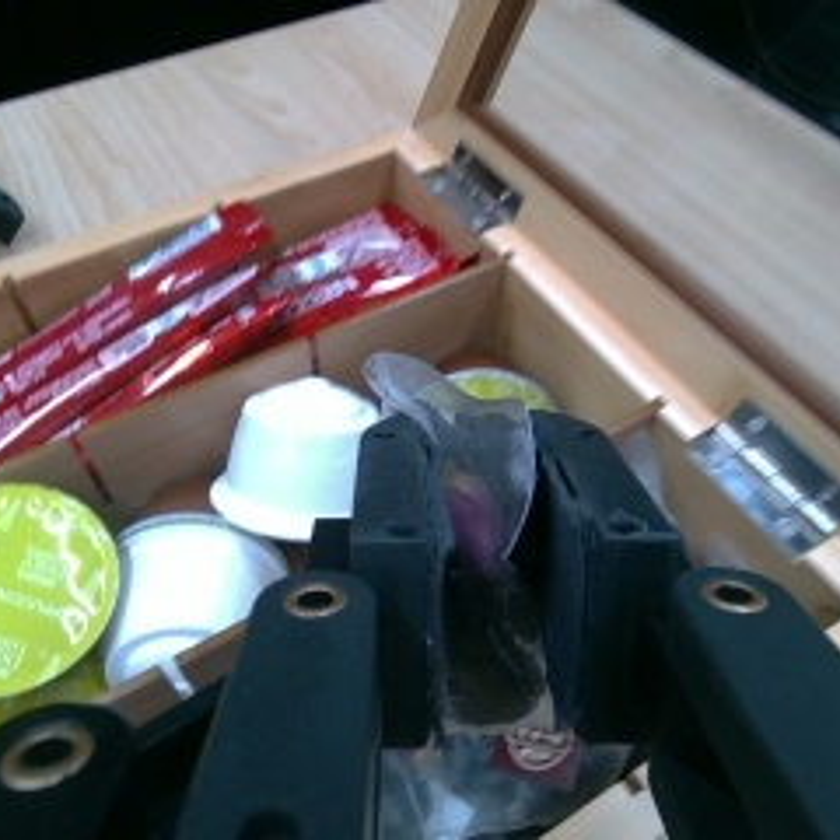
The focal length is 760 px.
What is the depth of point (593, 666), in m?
0.078
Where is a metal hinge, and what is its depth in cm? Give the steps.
Location: (754, 463)
Endpoints: (719, 424), (831, 535)
Apparent size = sqrt((831 - 719)**2 + (535 - 424)**2) = 158 px
True size ~ 3.8 cm
Distance = focal length * true size / apparent size = 760 * 3.8 / 158 = 18.3 cm
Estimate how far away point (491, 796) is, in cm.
16.2
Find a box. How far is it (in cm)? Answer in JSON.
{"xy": [708, 257], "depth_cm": 21.7}
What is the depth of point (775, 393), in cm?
19.1
